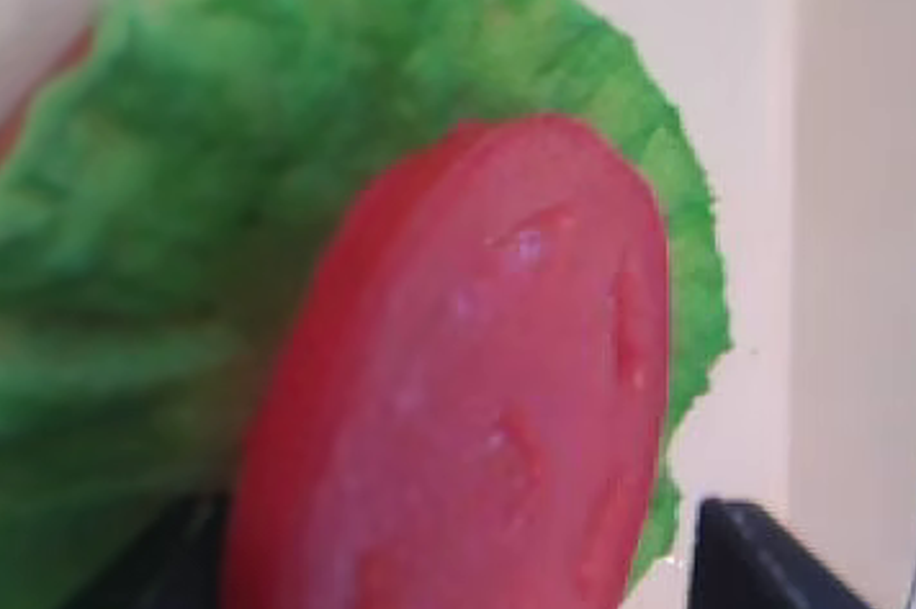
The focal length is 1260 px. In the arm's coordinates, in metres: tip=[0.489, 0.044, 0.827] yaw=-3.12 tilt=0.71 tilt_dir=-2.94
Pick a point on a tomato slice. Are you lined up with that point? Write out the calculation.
Tomato slice: at (459, 497)
Spot straight below the gripper: (470, 548)
Gap right in the picture: about -0.002 m
Gap up in the picture: about 0.005 m
Picture right, in the arm's axes = (cos(yaw), sin(yaw)) = (cos(-3.12), sin(-3.12)) = (-1.000, -0.022)
Picture up, in the arm's axes = (-sin(yaw), cos(yaw)) = (0.022, -1.000)
Move = gap right * picture right + gap up * picture up = -0.002 * (-1.000, -0.022) + 0.005 * (0.022, -1.000) = (0.002, -0.005) m
Goal = tip + move = (0.489, 0.044) + (0.002, -0.005) = (0.491, 0.039) m
Length of the move = sqrt(0.002^2 + (-0.005)^2) = 0.005 m
Lined up (within 0.02 m)? 0.005 < 0.02, so yes
